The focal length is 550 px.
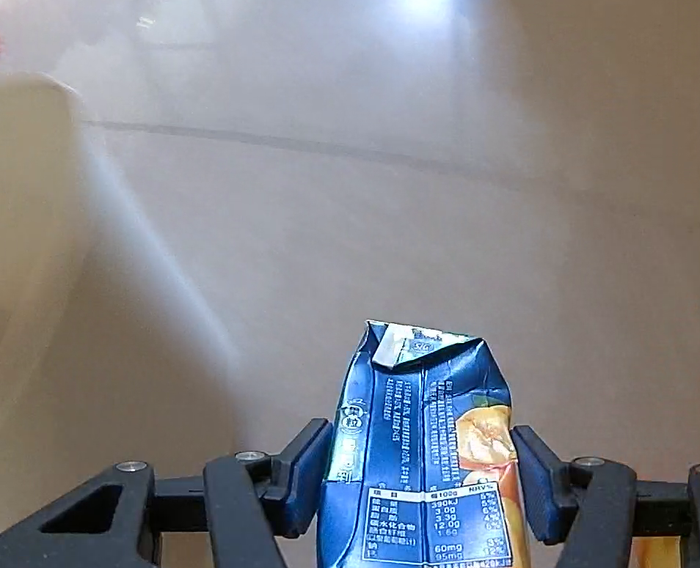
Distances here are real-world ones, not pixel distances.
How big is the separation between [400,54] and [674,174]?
12.49 inches

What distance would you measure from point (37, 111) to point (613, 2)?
0.657 m

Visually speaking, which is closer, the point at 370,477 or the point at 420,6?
the point at 370,477

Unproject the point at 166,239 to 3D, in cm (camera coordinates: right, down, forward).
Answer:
(-17.5, -4.3, 49.3)

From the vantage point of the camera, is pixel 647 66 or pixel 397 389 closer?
pixel 397 389

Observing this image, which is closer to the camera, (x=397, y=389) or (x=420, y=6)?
(x=397, y=389)

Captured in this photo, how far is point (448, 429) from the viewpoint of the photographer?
0.120m

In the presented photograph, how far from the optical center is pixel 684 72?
1.645ft

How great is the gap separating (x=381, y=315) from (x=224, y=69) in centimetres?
37.1

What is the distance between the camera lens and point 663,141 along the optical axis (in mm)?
461

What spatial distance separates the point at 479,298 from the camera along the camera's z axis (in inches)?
16.52

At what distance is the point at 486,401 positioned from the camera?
12.2cm

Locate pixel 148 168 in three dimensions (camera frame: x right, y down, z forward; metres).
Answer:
(-0.215, -0.122, 0.538)

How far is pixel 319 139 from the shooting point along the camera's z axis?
0.518m

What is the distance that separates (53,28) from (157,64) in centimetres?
34.3

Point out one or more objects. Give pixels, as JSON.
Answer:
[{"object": "white nutrition table", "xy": [438, 527]}]

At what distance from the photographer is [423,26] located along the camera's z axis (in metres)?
0.584

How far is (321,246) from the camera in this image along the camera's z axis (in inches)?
18.30
